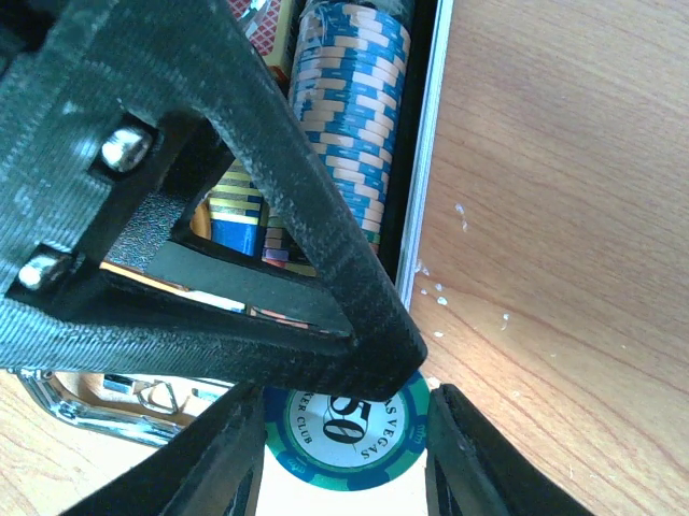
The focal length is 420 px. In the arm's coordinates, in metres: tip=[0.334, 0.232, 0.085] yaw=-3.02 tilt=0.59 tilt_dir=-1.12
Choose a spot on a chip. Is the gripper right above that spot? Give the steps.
Chip: at (338, 443)
Spot straight below the gripper: (350, 399)
Error right in the picture ≈ -0.003 m
Error up in the picture ≈ -0.010 m
Picture right, in the arm's axes = (cos(yaw), sin(yaw)) = (cos(-3.02), sin(-3.02)) = (-0.993, -0.121)
Picture up, in the arm's axes = (-sin(yaw), cos(yaw)) = (0.121, -0.993)
Move = error right · picture right + error up · picture up = -0.003 · (-0.993, -0.121) + (-0.010) · (0.121, -0.993) = (0.002, 0.010) m
New position = tip + move = (0.334, 0.232) + (0.002, 0.010) = (0.336, 0.242) m
Length of the move = √(0.002² + 0.010²) = 0.010 m
Lined up (within 0.02 m)? 0.010 < 0.02, so yes
